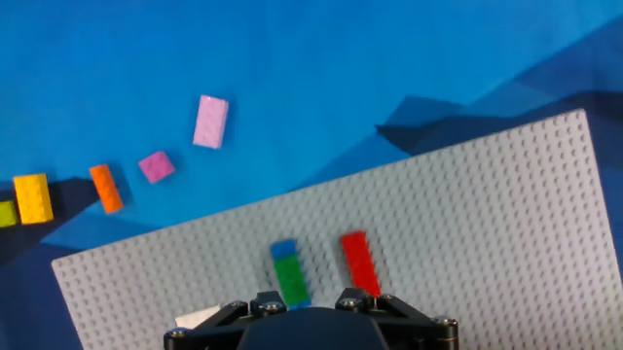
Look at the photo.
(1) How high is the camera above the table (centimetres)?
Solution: 30.5 centimetres
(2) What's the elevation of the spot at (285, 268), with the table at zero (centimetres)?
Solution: 1.6 centimetres
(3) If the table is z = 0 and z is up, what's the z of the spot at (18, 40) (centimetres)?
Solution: 0.0 centimetres
